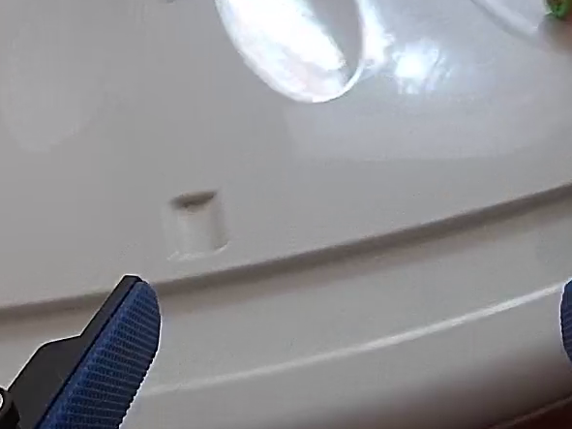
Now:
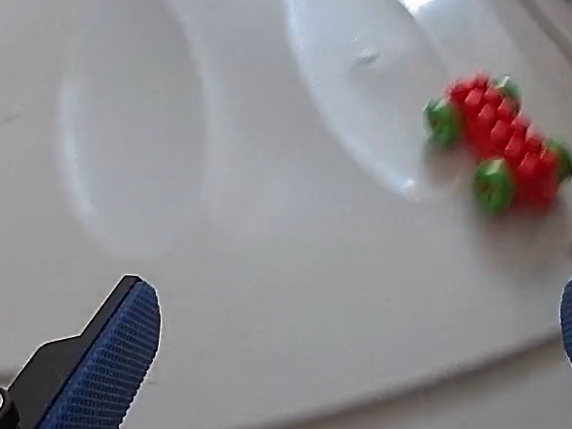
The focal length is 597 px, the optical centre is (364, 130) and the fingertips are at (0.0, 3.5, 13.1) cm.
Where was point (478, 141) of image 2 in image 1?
out of view
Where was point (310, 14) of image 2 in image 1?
out of view
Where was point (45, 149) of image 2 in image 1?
[212, 23]
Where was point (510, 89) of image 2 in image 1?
out of view
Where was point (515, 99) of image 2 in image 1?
out of view
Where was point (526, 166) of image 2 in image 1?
out of view
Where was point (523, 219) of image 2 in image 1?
out of view
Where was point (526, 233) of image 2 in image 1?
out of view
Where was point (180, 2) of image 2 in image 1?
out of view
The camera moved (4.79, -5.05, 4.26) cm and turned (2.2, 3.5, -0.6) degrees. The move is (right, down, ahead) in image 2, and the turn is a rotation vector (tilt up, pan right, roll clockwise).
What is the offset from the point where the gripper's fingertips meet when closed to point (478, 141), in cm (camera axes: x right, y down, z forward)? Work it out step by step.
In image 1: out of view, so can't triangulate
Depth by eye ≈ 23.6 cm
Right of the camera = (x - centre x) · depth / focal length = (478 - 364) · 23.6 / 597 = 4.5 cm
Down from the camera = (y - centre y) · depth / focal length = (141 - 130) · 23.6 / 597 = 0.4 cm
From the fingertips = (right, down, depth) - fingertips = (4.5, 0.4, 23.6) - (0.0, 3.5, 13.1) = (4.5, -3.1, 10.5) cm
Would the fingertips close on that exact spot? no
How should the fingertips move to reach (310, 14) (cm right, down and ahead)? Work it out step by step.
In image 1: out of view, so can't triangulate
Depth by eye ≈ 30.9 cm
Right of the camera = (x - centre x) · depth / focal length = (310 - 364) · 30.9 / 597 = -2.8 cm
Down from the camera = (y - centre y) · depth / focal length = (14 - 130) · 30.9 / 597 = -6.0 cm
From the fingertips = (right, down, depth) - fingertips = (-2.8, -6.0, 30.9) - (0.0, 3.5, 13.1) = (-2.8, -9.5, 17.8) cm
Would the fingertips close on that exact spot? no
